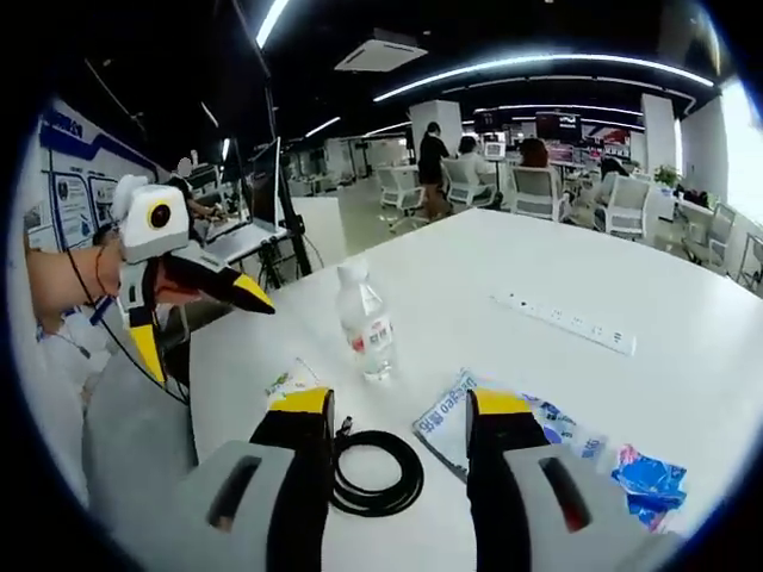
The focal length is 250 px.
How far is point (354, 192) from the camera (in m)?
5.018
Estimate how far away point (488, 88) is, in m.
4.183
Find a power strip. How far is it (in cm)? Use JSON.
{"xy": [605, 336], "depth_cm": 30.1}
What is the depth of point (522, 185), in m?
2.023
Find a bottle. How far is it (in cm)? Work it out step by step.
Pixel: (364, 316)
Edge pixels: (344, 328), (388, 314)
Apparent size = sqrt((388 - 344)^2 + (328 - 314)^2) = 46 px
Actual size: about 5.4 cm
Distance = focal length * actual size / apparent size = 250 * 5.4 / 46 = 29.3 cm
